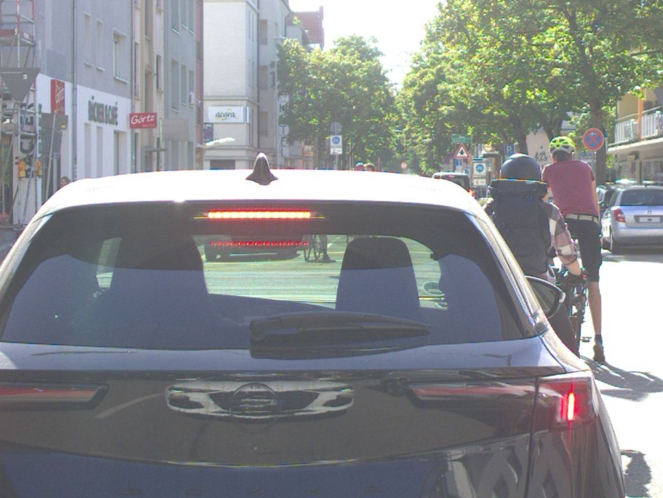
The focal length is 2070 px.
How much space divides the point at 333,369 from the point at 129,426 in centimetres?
47

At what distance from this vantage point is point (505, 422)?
15.2ft

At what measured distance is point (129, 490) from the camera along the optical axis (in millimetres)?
4578

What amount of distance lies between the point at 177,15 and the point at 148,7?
900 cm

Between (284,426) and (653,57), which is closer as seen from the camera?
(284,426)

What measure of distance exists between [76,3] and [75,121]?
15.0ft

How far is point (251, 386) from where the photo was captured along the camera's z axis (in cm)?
447

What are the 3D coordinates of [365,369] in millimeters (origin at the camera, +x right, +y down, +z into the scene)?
(75, 267, 4638)

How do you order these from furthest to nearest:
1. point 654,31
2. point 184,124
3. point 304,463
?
1. point 184,124
2. point 654,31
3. point 304,463

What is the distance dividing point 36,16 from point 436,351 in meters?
43.2

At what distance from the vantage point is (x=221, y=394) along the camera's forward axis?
456 centimetres

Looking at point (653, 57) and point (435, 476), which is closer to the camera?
point (435, 476)

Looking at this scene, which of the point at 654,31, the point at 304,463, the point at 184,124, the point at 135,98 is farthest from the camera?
the point at 184,124

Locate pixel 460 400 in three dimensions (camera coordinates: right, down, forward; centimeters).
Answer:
(29, 33, 455)

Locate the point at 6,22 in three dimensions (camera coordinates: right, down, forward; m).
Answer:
(-7.34, -5.10, 47.03)

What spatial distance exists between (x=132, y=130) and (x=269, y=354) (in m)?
54.8

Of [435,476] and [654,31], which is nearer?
[435,476]

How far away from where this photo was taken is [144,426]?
4501 millimetres

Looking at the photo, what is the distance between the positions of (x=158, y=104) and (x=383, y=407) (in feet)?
204

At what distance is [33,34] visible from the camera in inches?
1760

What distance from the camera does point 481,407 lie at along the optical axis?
4.71 m

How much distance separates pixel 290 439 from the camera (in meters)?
4.48

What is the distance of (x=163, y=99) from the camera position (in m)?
66.9
